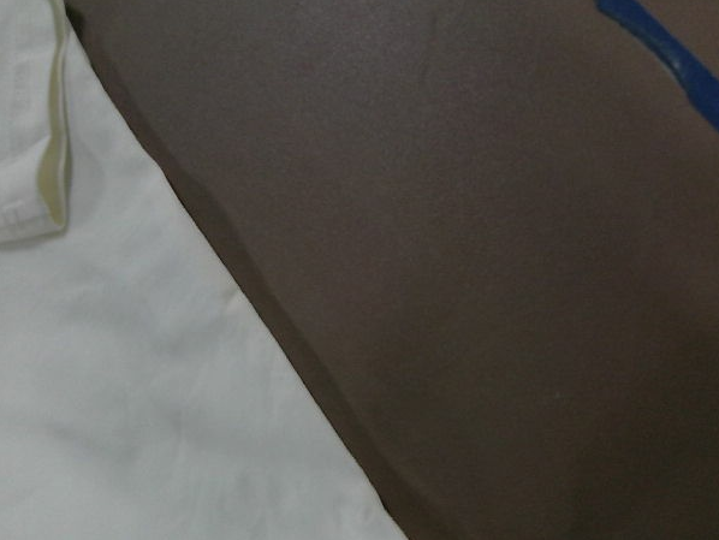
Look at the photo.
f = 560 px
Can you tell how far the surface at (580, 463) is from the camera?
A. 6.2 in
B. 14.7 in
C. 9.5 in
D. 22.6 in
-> A.
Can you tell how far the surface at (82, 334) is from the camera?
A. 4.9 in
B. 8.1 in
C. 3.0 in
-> B.
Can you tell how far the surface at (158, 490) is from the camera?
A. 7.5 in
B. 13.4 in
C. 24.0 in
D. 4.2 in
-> A.
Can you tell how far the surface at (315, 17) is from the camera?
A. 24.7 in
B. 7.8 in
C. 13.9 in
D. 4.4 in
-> B.
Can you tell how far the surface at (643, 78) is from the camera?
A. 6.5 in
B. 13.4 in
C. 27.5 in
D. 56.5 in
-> A.
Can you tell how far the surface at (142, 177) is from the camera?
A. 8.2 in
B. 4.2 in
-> A.
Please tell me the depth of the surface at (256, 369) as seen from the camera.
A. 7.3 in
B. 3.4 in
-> A.
